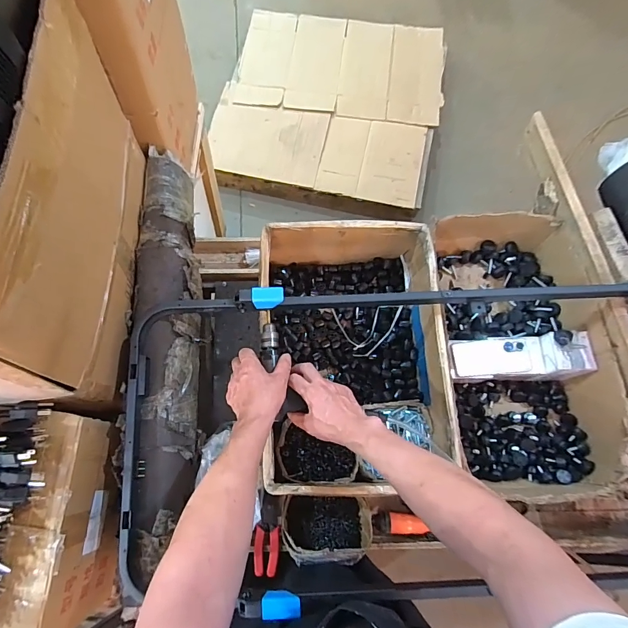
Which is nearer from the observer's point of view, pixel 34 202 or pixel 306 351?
pixel 34 202

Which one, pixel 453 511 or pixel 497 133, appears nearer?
pixel 453 511

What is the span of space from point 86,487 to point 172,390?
0.673ft

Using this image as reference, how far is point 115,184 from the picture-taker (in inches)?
24.55

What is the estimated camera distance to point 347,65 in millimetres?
2029

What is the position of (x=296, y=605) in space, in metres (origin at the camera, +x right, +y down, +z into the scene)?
(-0.025, 0.406, 0.471)

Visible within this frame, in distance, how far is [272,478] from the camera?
0.596 m

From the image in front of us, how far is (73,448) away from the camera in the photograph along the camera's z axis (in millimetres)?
512

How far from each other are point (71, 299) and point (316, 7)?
2.313 m

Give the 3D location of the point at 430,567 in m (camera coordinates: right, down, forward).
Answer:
(0.361, 0.807, 1.134)

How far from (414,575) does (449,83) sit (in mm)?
2477

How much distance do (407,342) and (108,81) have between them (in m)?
0.742

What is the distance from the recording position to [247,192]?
1834 mm

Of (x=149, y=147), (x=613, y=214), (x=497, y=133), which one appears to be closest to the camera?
(x=149, y=147)

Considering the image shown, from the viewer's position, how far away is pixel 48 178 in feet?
1.384

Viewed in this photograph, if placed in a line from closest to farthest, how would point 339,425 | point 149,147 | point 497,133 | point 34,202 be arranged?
point 34,202
point 339,425
point 149,147
point 497,133

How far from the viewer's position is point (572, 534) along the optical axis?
828 millimetres

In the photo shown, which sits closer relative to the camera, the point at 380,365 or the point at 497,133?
the point at 380,365

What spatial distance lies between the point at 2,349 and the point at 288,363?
0.396 meters

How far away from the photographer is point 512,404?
87.1 cm

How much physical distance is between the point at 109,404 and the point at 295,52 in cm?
201.9

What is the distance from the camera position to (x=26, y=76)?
40.1cm

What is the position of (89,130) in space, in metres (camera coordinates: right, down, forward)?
(-0.323, -0.257, 0.534)
